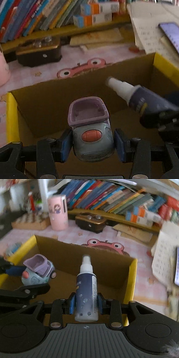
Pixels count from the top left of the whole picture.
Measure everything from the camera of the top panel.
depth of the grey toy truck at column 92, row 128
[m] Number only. 0.127
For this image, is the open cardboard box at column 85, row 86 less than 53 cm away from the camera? yes
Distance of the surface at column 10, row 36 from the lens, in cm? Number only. 52.0
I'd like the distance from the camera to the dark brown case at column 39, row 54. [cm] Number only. 42.4
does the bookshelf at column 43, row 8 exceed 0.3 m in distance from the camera yes
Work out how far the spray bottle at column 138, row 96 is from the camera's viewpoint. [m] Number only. 0.187
